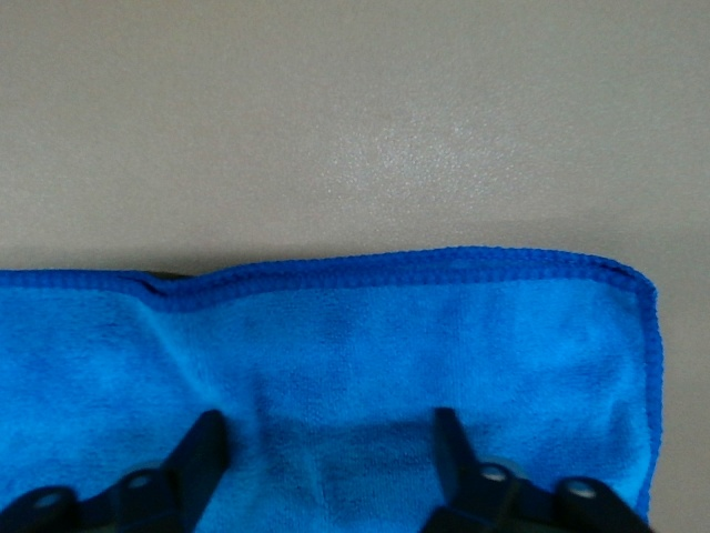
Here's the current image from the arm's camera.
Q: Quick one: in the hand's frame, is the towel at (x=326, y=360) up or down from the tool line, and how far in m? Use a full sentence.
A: The TCP, moving up or down in the tool frame to center on the towel, needs to go 0.031 m up.
